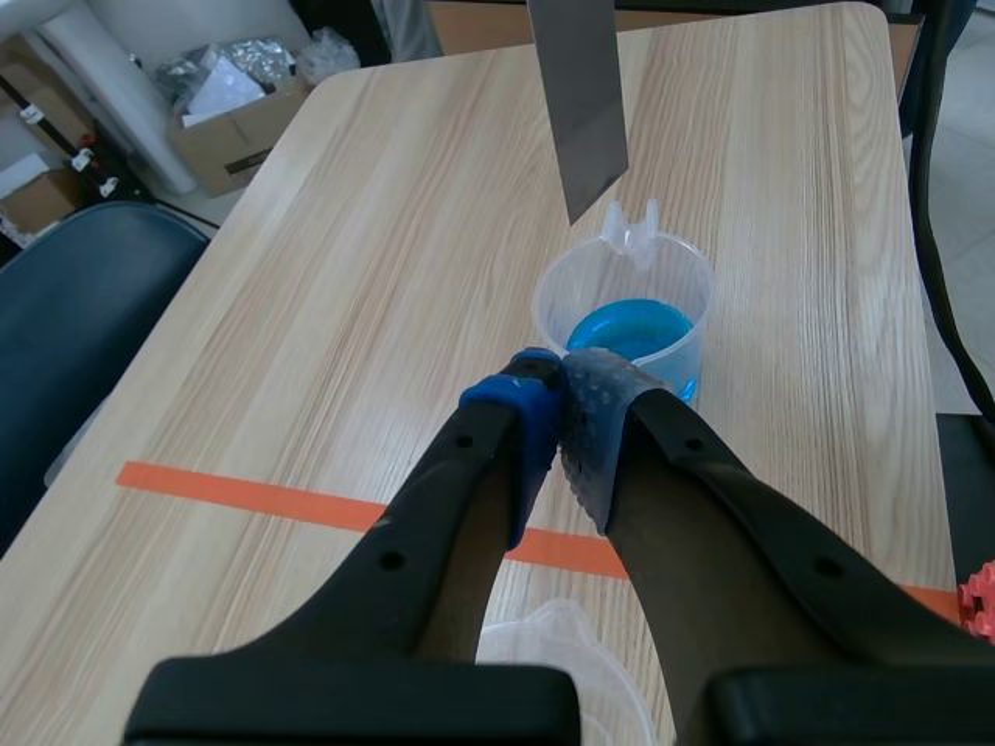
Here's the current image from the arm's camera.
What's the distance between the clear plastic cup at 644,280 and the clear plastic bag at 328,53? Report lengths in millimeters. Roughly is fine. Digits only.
2106
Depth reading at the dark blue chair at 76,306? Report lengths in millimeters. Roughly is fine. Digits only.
558
